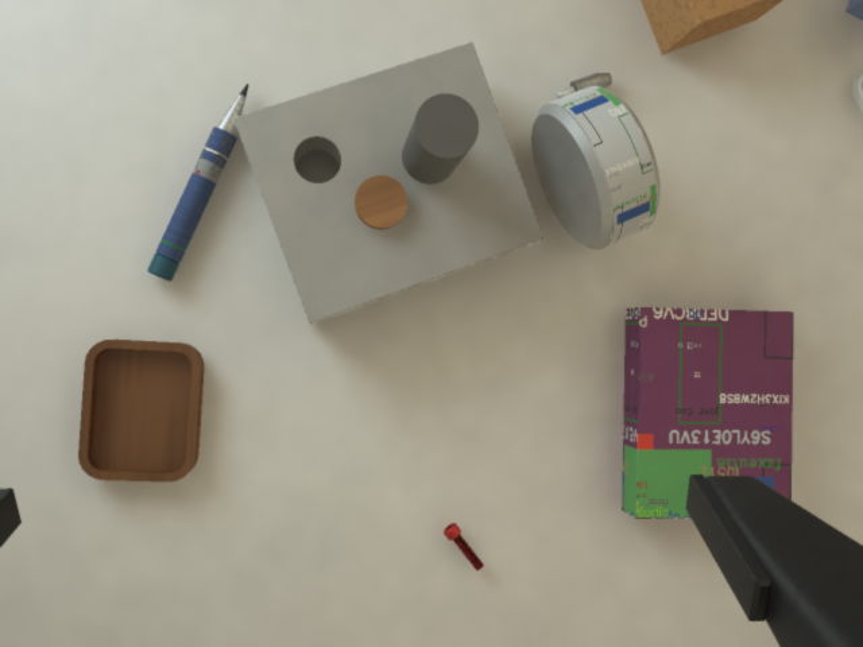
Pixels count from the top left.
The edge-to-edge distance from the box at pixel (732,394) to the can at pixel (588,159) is 0.043 meters.
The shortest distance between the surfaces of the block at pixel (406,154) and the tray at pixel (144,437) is 0.064 meters.
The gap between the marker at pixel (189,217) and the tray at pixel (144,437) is 0.034 meters.
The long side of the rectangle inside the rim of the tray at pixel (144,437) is 0.067 meters.
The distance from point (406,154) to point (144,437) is 0.213 meters.
